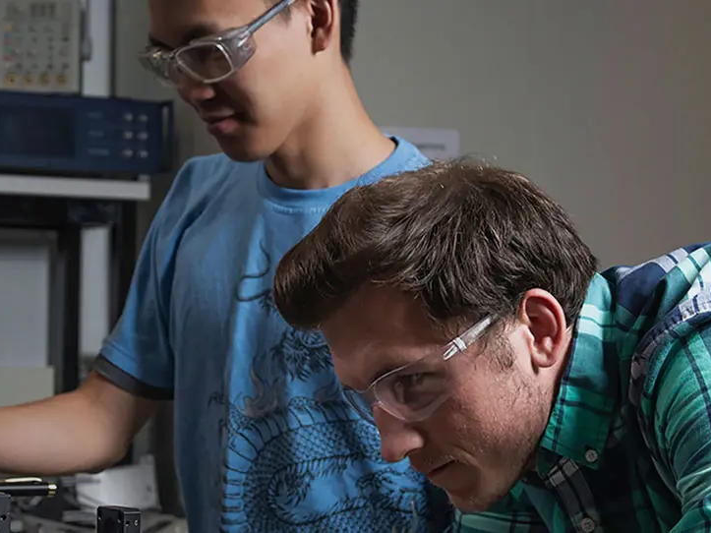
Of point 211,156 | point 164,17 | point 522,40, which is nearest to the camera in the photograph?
point 164,17

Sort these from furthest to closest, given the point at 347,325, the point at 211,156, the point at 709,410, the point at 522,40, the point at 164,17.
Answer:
the point at 522,40, the point at 211,156, the point at 164,17, the point at 347,325, the point at 709,410

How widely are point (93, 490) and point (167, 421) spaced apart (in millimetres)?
263

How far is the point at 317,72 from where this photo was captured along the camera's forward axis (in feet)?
5.38

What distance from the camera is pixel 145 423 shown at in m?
1.93

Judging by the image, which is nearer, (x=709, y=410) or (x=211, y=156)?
(x=709, y=410)

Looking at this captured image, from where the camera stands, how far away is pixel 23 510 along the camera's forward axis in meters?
2.58

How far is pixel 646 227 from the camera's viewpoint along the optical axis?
3079 mm

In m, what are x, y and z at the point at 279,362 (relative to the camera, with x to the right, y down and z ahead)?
(-0.08, 0.10, 1.62)

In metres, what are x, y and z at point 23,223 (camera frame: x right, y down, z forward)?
(-0.64, -0.08, 2.98)

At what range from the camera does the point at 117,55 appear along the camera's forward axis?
3.30 meters

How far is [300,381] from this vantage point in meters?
1.61

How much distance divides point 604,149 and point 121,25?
1.02 m

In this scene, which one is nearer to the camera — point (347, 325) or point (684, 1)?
point (347, 325)

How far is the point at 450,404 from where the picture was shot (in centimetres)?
123

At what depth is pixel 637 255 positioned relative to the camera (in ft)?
10.1

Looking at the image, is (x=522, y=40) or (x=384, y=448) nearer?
(x=384, y=448)

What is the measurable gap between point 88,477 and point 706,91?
1.42m

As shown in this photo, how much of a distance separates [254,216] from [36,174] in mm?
1228

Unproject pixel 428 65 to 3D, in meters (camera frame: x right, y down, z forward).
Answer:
(0.13, -0.37, 2.87)

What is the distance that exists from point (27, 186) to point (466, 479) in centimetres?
168

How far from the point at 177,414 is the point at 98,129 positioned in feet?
3.86

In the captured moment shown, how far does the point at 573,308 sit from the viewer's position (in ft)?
4.09
